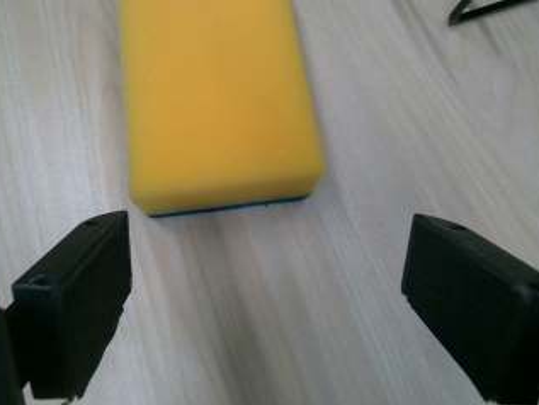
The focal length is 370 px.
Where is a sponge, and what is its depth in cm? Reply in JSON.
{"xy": [220, 102], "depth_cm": 13.5}
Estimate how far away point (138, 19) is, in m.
0.144
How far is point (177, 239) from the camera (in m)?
0.157
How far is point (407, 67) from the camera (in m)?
0.177
